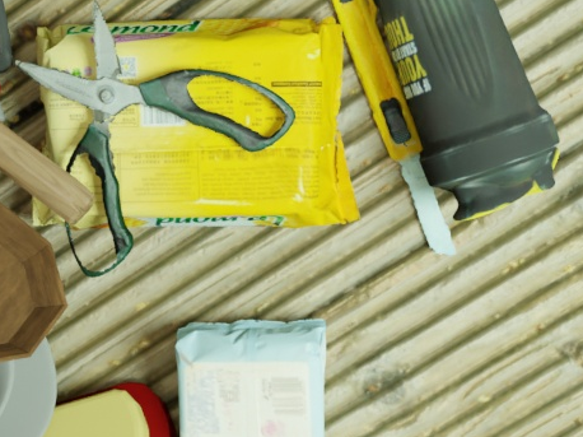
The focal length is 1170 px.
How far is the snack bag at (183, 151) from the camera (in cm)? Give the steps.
Edge pixels: (19, 69), (343, 69)
Real size ~ 24.0 cm
Size in the image = 343 - 19 = 324 px
Distance = focal length * real size / size in the image = 1170 * 24.0 / 324 = 86.7 cm
